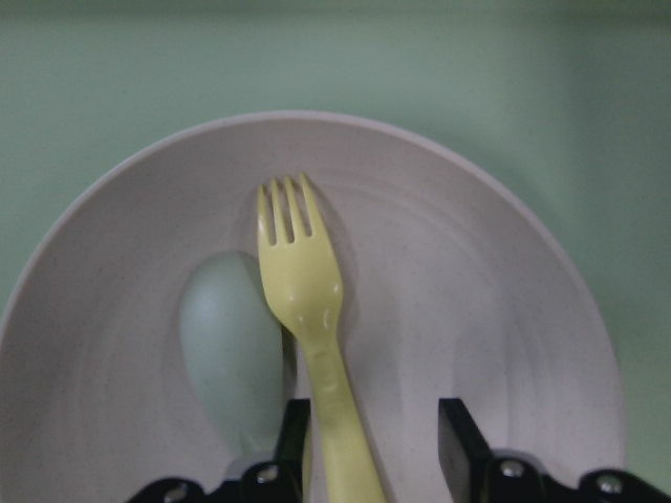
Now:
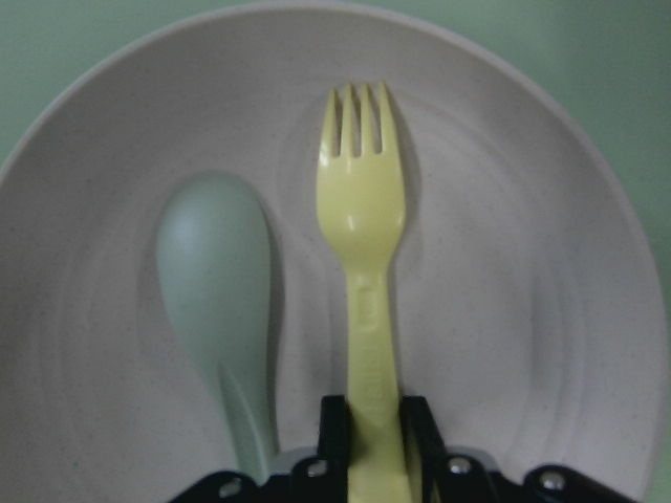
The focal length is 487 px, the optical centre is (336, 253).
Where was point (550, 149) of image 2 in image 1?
[510, 232]
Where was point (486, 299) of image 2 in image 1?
[461, 359]
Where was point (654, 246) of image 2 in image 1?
[611, 309]
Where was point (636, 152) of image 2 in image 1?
[592, 225]
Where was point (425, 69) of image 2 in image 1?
[398, 164]
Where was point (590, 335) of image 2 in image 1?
[554, 392]
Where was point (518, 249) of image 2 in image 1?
[488, 314]
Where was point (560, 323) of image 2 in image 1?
[528, 380]
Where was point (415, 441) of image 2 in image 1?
on the gripper
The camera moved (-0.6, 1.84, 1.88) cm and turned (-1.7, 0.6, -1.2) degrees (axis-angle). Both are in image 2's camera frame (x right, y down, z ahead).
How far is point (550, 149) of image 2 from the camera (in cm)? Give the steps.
In image 1: (510, 232)
Lens distortion: small
Corrected for the turn = (510, 232) rotated by (1.7, -0.6, 1.2) degrees = (505, 221)
Shift in y = 221 - 149 = 72 px
Pixels from centre = 221 - 253 = -32 px
Depth = (focal length * move down - pixels from centre * move ahead) / shift = (487 * 1.84 - (-32) * 1.88) / 72 = (896.08 - (-60.16)) / 72 = 956.24 / 72 = 13.3 cm
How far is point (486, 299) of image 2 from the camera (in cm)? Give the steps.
In image 1: (461, 359)
Lens distortion: small
Corrected for the turn = (461, 359) rotated by (1.7, -0.6, 1.2) degrees = (453, 346)
Shift in y = 346 - 299 = 47 px
Pixels from centre = 346 - 253 = 93 px
Depth = (focal length * move down - pixels from centre * move ahead) / shift = (487 * 1.84 - 93 * 1.88) / 47 = (896.08 - 174.84) / 47 = 721.24 / 47 = 15.3 cm
